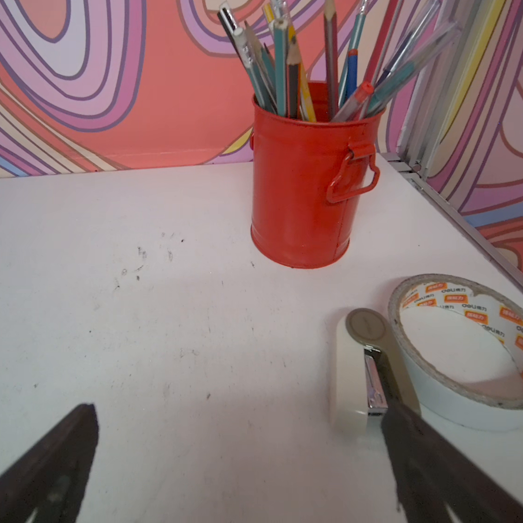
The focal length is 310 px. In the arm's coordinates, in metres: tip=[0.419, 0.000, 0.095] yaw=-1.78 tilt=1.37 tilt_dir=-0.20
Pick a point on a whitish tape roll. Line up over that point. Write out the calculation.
Whitish tape roll: at (484, 411)
Spot straight below the gripper: (235, 509)
Error right in the picture ≈ 0.129 m
Error up in the picture ≈ 0.032 m
Picture right, in the arm's axes = (cos(yaw), sin(yaw)) = (cos(-1.78), sin(-1.78)) = (-0.208, -0.978)
Picture up, in the arm's axes = (-sin(yaw), cos(yaw)) = (0.978, -0.208)
Move = error right × picture right + error up × picture up = 0.129 × (-0.208, -0.978) + 0.032 × (0.978, -0.208) = (0.004, -0.133) m
Goal = tip + move = (0.419, 0.000) + (0.004, -0.133) = (0.423, -0.133) m
Length of the move = √(0.004² + (-0.133)²) = 0.133 m
Already lined up (within 0.02 m)? 0.133 ≥ 0.02, so no
